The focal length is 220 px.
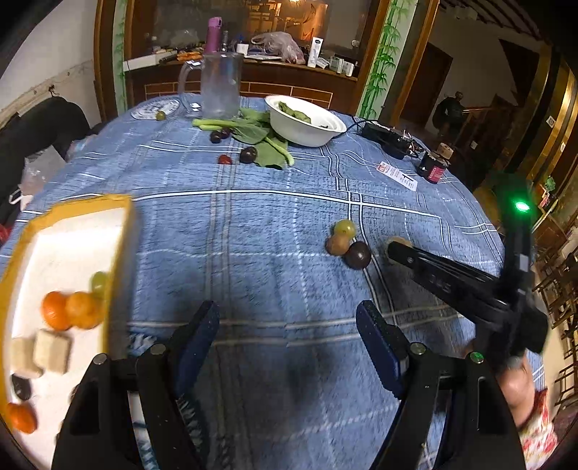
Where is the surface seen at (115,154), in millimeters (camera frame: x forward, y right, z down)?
(264, -288, -147)

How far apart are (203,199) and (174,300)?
112mm

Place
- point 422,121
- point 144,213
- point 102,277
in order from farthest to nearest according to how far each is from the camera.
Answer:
point 422,121
point 144,213
point 102,277

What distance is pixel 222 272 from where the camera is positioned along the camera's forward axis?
18.7 cm

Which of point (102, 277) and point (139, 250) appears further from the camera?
point (139, 250)

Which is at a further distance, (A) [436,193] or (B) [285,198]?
(A) [436,193]

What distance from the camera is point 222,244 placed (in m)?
0.204

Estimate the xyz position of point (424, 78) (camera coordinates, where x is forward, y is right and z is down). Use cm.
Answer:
(277.3, 262.5, -317.4)

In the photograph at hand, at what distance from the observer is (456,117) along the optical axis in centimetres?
201.1

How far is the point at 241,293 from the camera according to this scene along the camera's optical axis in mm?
178

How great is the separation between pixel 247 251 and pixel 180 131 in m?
0.305

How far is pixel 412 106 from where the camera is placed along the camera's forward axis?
10.838ft

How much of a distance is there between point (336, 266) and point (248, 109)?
1.222ft

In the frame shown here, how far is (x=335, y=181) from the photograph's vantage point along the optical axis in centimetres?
29.0

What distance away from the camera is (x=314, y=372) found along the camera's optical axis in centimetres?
14.8

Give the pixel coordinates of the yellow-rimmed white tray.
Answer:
(72, 235)

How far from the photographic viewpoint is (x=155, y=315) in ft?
0.495

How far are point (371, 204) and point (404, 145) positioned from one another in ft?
0.870
